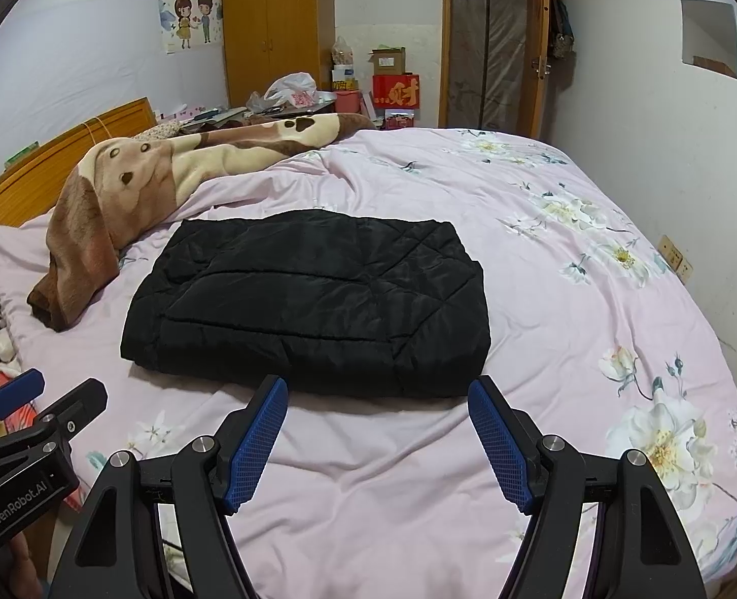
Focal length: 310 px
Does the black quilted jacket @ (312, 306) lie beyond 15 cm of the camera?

yes

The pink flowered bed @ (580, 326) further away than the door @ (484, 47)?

no

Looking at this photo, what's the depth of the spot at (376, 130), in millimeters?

1095

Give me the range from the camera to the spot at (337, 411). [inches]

12.3

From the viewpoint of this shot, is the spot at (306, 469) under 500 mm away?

yes

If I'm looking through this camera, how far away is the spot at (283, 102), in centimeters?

163.8

